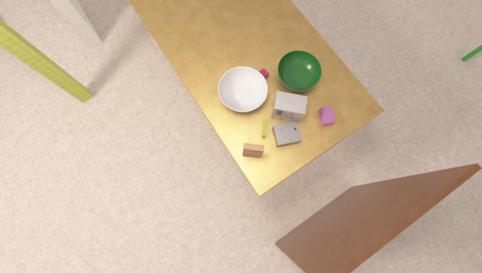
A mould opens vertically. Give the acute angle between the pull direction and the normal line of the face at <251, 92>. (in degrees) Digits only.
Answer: 3
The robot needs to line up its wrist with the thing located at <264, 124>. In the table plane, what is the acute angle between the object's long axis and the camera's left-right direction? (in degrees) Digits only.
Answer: 85
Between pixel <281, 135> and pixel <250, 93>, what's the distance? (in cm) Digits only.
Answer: 22
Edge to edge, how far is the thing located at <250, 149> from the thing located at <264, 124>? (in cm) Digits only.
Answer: 6
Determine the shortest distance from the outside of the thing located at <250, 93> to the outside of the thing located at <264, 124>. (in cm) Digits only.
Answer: 5
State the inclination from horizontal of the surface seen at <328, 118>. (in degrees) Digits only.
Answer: 0
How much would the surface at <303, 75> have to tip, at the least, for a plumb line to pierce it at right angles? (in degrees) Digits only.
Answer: 0
